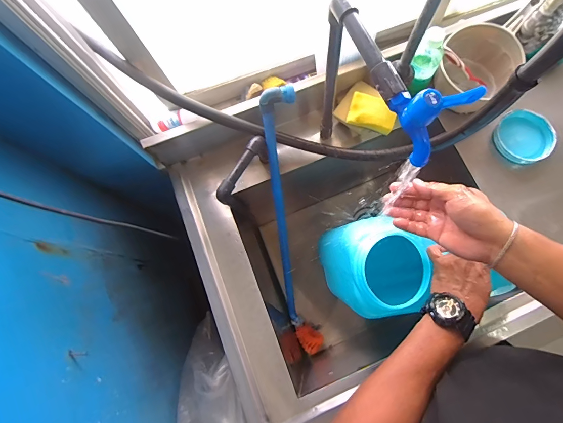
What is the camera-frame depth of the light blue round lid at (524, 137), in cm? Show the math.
Opposite edges: (491, 137), (557, 137)
Real size parallel to the image plane: about 14.5 cm
Size in the image = 557 - 491 = 66 px
Focal length: about 320 px
Distance = focal length * real size / size in the image = 320 * 14.5 / 66 = 70.3 cm
